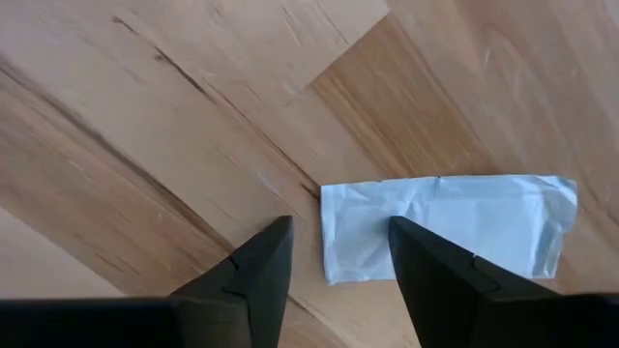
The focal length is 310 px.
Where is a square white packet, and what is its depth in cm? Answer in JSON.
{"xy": [504, 214], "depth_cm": 11.0}
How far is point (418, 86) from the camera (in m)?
0.094
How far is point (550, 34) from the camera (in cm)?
9.1
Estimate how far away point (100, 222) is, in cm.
10.1
